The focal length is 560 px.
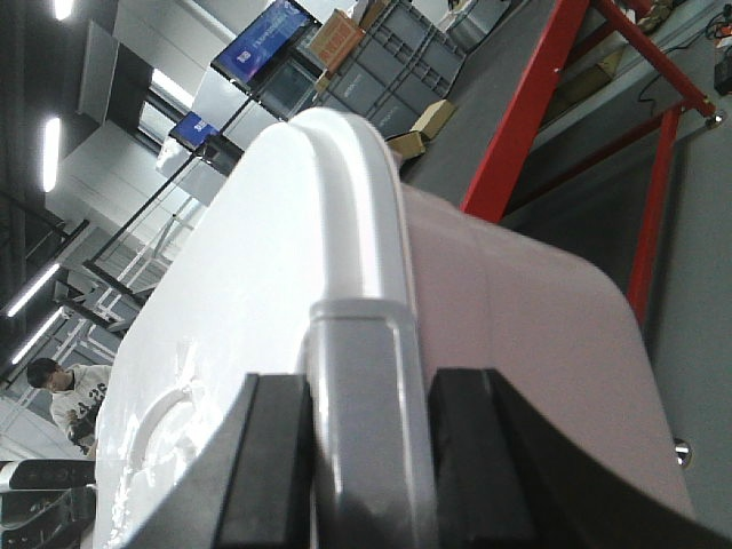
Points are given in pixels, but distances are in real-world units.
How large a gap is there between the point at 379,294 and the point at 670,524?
6.3cm

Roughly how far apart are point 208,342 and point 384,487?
102mm

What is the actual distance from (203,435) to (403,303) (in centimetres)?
8.4

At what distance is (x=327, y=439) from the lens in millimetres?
92

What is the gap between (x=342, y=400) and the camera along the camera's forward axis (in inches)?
3.76

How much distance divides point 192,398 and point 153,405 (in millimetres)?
30

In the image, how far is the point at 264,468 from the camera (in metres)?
0.079

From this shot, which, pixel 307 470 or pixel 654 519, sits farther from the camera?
pixel 307 470

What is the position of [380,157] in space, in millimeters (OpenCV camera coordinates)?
(4, -23, 134)

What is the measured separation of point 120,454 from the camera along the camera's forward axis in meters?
0.220

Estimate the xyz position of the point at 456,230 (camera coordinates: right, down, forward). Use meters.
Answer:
(0.022, -0.006, 0.137)

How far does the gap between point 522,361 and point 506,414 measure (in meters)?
0.034

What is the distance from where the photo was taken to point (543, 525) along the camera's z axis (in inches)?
2.78

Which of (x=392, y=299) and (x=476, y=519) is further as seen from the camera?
(x=392, y=299)

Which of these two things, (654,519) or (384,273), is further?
(384,273)

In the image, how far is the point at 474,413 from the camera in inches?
3.61

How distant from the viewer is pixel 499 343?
121 mm

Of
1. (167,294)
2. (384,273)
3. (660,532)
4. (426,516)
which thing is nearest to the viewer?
(660,532)

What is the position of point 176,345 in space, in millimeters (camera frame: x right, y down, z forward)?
(-69, 33, 206)

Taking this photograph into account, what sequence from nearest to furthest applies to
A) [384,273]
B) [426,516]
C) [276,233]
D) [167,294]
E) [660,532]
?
[660,532]
[426,516]
[384,273]
[276,233]
[167,294]

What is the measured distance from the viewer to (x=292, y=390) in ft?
0.315

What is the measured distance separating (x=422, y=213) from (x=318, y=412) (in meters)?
0.058

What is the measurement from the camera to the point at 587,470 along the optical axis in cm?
7.8
